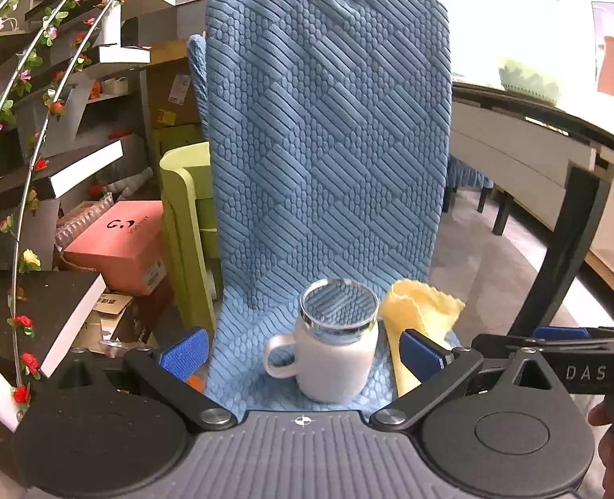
Which has the larger depth value, the spot at (x=421, y=225) or the spot at (x=316, y=305)? Answer in a sentence. -> Between the spot at (x=421, y=225) and the spot at (x=316, y=305), the one lying at greater depth is the spot at (x=421, y=225).
I want to know how far the spot at (x=496, y=197) is from the camera. (Unit: inches) Answer in a sentence. -> Relative to the camera, the spot at (x=496, y=197) sits at a depth of 73 inches.
Can you tell how far the spot at (x=396, y=286) is from the camera, in inches? Answer in a sentence. -> The camera sees the spot at (x=396, y=286) at a depth of 14 inches.
what is distance of the spot at (x=128, y=76) to the camera
(Unit: inches) Answer in a sentence. -> From the lens, the spot at (x=128, y=76) is about 56 inches away.
what is distance of the spot at (x=516, y=236) to the camera
(Unit: inches) Answer in a sentence. -> The estimated depth of the spot at (x=516, y=236) from the camera is 59 inches.
dist the spot at (x=316, y=305) to the spot at (x=128, y=76), in inches? Answer in a sentence. -> The Euclidean distance from the spot at (x=316, y=305) to the spot at (x=128, y=76) measures 79 inches.
